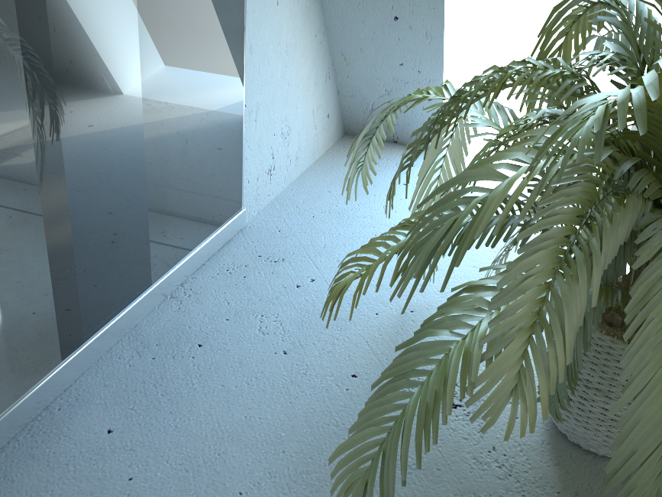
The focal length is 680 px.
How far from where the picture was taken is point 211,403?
1.33 m

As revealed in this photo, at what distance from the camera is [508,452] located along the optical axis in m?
1.27

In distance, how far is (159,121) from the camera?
1.46m

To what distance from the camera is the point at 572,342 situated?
0.84m

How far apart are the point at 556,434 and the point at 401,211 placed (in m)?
1.04

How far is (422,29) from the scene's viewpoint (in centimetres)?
222

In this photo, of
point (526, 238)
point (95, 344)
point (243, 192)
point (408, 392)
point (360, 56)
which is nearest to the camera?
point (408, 392)

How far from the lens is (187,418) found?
1.29 metres

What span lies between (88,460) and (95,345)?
0.92ft

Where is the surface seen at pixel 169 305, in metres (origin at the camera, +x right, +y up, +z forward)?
(-0.39, -0.14, 1.62)

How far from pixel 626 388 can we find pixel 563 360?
9 cm

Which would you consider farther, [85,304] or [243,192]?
[243,192]

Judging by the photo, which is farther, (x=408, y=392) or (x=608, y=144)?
(x=608, y=144)

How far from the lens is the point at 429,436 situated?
839 millimetres

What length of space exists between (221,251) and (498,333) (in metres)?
1.17

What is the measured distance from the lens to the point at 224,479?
116cm

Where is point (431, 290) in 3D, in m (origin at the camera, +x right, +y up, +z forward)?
(0.26, -0.11, 1.77)

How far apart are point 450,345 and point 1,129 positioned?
74 cm

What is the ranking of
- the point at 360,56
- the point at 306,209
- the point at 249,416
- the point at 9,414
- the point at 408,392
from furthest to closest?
the point at 360,56, the point at 306,209, the point at 249,416, the point at 9,414, the point at 408,392

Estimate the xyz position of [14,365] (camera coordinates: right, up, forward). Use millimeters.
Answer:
(-545, -200, 1181)

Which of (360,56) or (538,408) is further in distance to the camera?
(360,56)

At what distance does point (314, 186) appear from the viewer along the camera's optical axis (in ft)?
7.68

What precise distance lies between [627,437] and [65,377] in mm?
1006
